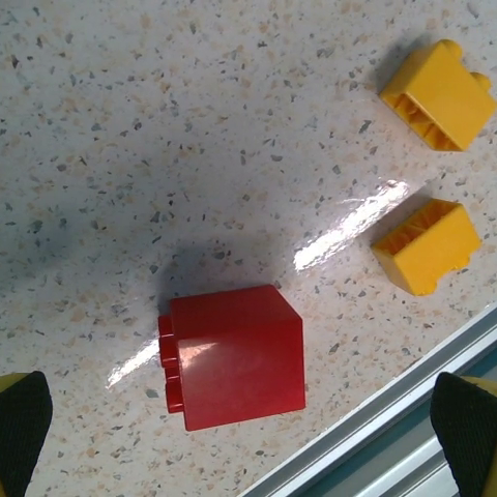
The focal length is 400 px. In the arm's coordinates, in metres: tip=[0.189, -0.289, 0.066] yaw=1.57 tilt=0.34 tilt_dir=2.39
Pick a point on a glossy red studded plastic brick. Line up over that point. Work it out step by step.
Glossy red studded plastic brick: at (236, 357)
Spot straight below the gripper: (220, 344)
Gap right in the picture ≈ 0.004 m
Gap up in the picture ≈ -0.005 m
Picture right, in the arm's axes = (cos(yaw), sin(yaw)) = (cos(1.57), sin(1.57)) = (0.001, 1.000)
Picture up, in the arm's axes = (-sin(yaw), cos(yaw)) = (-1.000, 0.001)
Move = gap right × picture right + gap up × picture up = 0.004 × (0.001, 1.000) + (-0.005) × (-1.000, 0.001) = (0.005, 0.004) m
New position = tip + move = (0.189, -0.289) + (0.005, 0.004) = (0.194, -0.285) m
Distance to move = √(0.005² + 0.004²) = 0.006 m
Lined up already (within 0.02 m)? 0.006 < 0.02, so yes
